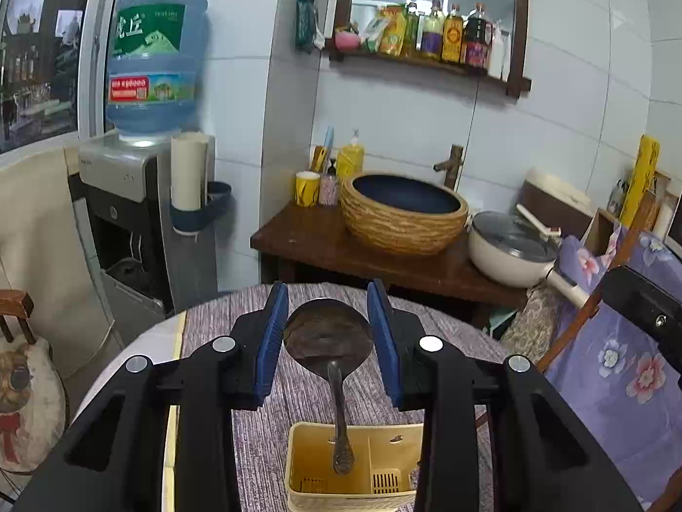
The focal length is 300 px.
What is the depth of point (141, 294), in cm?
71.3
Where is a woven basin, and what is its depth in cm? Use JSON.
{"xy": [390, 212], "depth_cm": 71.0}
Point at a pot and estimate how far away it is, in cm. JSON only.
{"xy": [506, 249], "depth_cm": 63.5}
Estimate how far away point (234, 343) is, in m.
0.074
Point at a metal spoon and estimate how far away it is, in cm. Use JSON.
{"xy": [326, 335], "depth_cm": 10.7}
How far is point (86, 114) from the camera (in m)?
0.638
